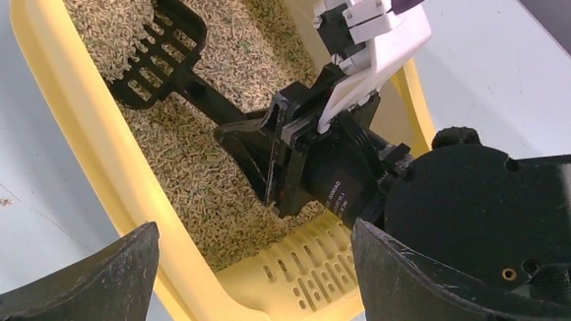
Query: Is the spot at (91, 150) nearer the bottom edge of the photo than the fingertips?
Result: no
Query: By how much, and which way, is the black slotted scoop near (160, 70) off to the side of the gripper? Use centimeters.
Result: 8.8 cm left
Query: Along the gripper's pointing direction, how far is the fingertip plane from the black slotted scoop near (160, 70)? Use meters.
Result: 0.226 m
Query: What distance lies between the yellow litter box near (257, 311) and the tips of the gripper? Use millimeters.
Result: 125 mm
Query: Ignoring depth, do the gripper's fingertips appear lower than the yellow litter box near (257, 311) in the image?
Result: no
